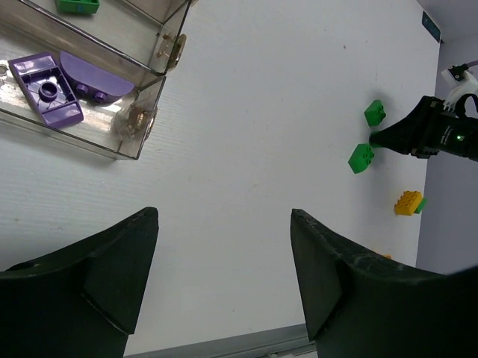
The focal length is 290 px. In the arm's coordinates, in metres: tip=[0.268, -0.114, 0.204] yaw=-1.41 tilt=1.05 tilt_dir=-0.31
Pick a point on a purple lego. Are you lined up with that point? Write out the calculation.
Purple lego: at (45, 87)
Where the gripper would land, going straight down: (114, 198)
Offset right in the image ≈ -0.062 m
Offset up in the image ≈ 0.097 m
Image right, in the arm's axes = (cos(yaw), sin(yaw)) = (cos(-1.41), sin(-1.41)) = (0.160, -0.987)
Image up, in the arm's axes = (-sin(yaw), cos(yaw)) = (0.987, 0.160)
Move = offset right · image right + offset up · image up = -0.062 · (0.160, -0.987) + 0.097 · (0.987, 0.160) = (0.086, 0.077) m
New position = tip + move = (0.268, -0.114) + (0.086, 0.077) = (0.354, -0.037) m
Distance to move = √(0.086² + 0.077²) = 0.115 m
Lined up (within 0.02 m)? 0.115 ≥ 0.02, so no
